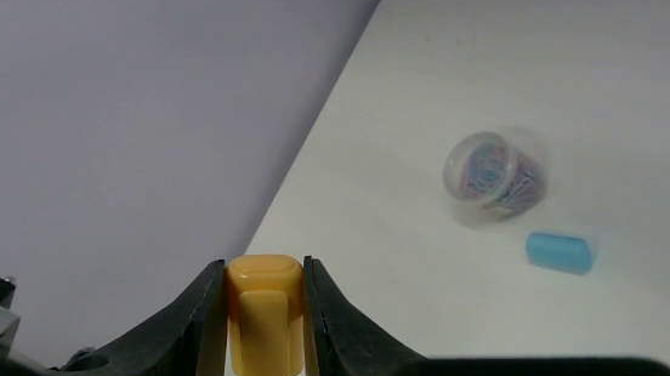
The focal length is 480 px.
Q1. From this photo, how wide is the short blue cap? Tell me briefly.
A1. About 0.9 inches across.

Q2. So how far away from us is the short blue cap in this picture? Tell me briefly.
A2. About 12.9 inches.

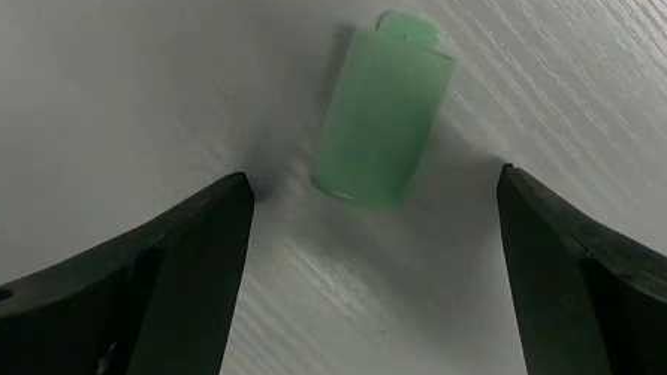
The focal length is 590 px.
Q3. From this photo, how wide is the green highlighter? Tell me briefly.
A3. About 0.9 inches across.

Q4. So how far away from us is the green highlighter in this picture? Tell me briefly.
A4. About 5.4 inches.

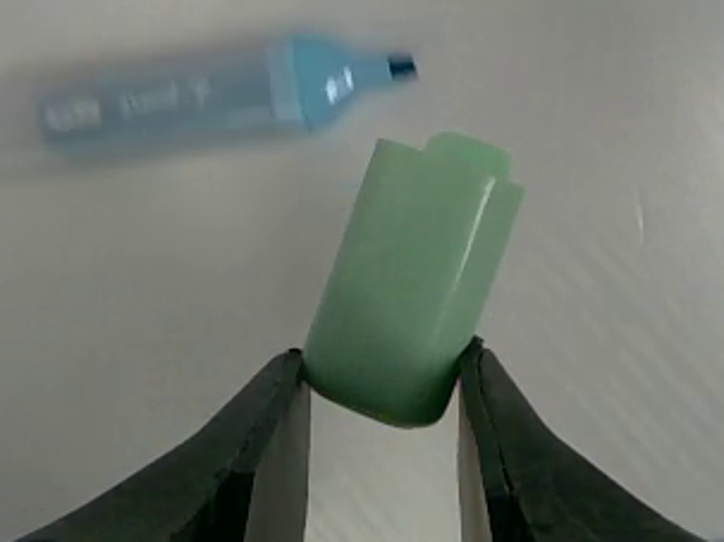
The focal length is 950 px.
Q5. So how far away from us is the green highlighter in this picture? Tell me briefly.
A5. About 5.4 inches.

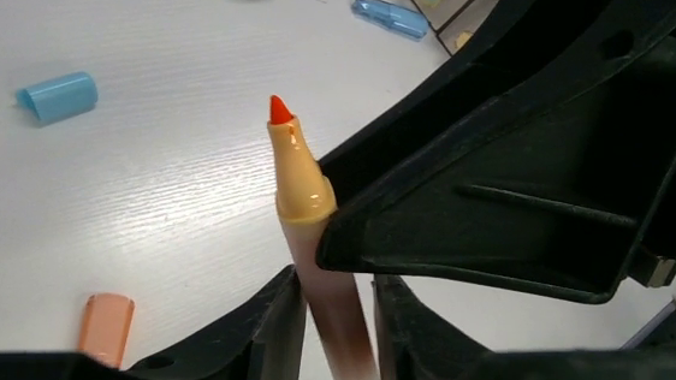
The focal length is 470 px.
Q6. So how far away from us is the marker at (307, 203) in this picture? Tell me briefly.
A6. About 4.3 inches.

